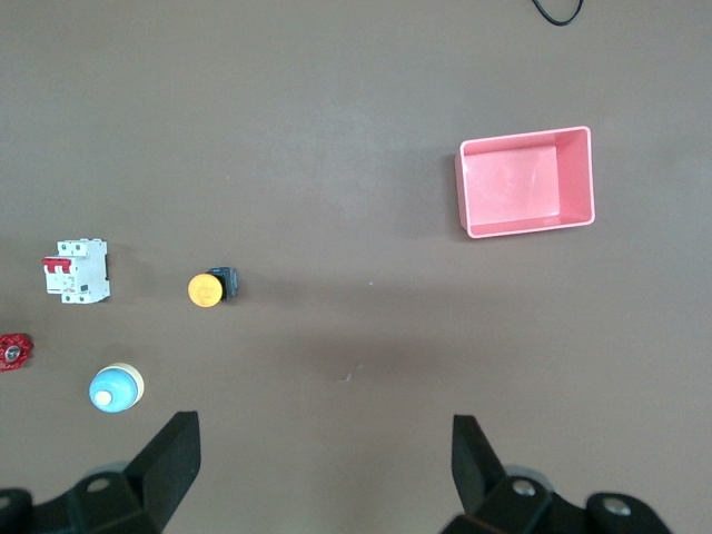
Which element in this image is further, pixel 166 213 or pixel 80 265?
pixel 166 213

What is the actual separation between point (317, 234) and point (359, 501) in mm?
385

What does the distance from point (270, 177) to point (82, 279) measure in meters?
0.262

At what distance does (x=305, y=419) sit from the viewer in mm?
597

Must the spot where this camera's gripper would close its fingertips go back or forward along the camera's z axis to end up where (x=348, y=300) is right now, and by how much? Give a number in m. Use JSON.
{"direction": "forward", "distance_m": 0.409}

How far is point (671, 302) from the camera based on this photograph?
1.854 feet

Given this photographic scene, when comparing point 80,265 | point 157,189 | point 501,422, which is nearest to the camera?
point 80,265

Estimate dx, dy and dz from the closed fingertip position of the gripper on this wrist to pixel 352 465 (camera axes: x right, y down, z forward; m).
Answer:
(0.001, 0.218, 0.441)

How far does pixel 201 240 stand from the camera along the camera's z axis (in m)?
0.565

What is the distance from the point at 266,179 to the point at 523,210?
0.332 metres

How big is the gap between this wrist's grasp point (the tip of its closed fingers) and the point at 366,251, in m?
0.408

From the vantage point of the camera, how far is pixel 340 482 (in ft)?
1.997

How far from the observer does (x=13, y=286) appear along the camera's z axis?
577 millimetres

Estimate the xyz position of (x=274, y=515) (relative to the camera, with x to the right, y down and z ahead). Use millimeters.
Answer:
(-122, 357, 618)

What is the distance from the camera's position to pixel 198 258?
0.568m

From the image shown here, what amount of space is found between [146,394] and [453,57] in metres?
0.604

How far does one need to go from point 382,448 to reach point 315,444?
9.4cm

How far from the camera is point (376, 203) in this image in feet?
1.819

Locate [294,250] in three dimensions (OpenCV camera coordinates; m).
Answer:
(-0.085, -0.023, 0.565)

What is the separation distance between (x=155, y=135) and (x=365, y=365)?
0.406 meters

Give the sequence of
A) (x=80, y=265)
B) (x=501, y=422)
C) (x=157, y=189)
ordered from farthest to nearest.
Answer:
(x=501, y=422)
(x=157, y=189)
(x=80, y=265)

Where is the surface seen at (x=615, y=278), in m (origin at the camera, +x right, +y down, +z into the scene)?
(0.338, 0.013, 0.562)

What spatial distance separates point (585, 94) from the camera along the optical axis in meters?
0.531

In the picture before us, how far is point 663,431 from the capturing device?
0.589 m

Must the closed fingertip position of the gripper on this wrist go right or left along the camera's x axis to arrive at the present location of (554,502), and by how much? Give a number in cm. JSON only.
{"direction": "right", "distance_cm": 5.8}

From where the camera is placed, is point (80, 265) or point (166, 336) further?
point (166, 336)
